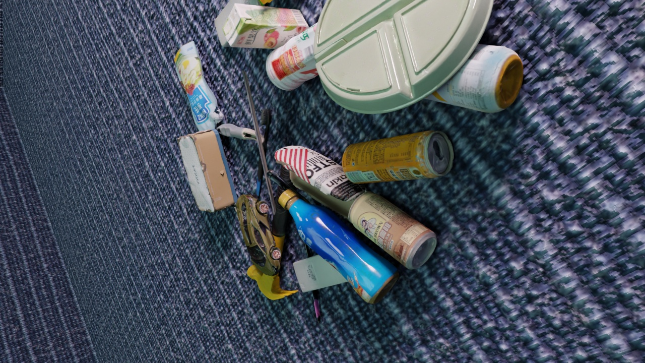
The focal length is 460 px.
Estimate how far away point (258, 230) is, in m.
0.823
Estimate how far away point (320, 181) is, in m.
0.674
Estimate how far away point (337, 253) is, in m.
0.664
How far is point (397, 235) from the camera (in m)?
0.600
